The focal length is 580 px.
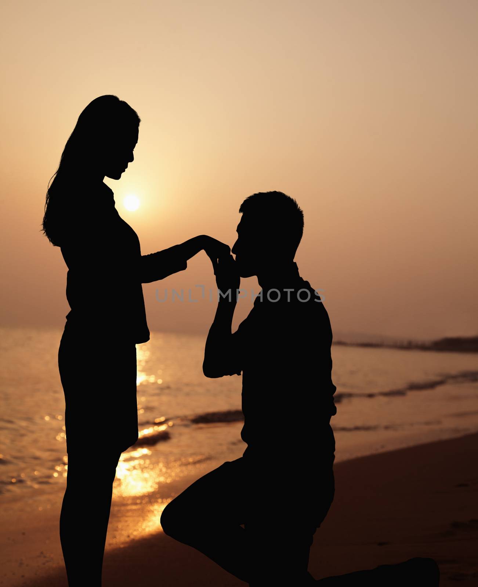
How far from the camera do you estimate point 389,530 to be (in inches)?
200

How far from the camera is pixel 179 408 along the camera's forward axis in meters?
15.1

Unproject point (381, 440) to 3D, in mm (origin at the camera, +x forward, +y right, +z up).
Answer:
(10242, 2528, -2612)

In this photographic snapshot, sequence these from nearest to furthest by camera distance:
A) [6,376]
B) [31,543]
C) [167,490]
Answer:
[31,543] < [167,490] < [6,376]

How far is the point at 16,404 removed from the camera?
49.3ft

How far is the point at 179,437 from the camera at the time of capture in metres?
11.1

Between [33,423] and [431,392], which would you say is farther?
[431,392]

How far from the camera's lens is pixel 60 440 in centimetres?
1007

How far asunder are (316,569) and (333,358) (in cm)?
3805

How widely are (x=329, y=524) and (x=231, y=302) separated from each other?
3.70m

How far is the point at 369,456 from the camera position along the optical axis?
8.66m

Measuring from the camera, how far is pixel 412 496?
627 cm

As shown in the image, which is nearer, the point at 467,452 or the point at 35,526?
the point at 35,526

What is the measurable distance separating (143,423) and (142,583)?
863 centimetres

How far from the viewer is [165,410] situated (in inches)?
580

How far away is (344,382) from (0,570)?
18854 millimetres

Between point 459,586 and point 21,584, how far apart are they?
10.2 feet

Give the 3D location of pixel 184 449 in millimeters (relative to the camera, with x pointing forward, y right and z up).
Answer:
(9945, -932, -2682)

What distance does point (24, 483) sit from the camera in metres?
7.30

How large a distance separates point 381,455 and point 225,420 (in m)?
5.10

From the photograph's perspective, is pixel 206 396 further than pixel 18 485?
Yes

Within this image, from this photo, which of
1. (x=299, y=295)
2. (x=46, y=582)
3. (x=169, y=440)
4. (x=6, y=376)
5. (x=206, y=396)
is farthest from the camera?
(x=6, y=376)

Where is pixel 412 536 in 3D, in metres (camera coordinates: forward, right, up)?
(4.84, 1.45, -2.04)
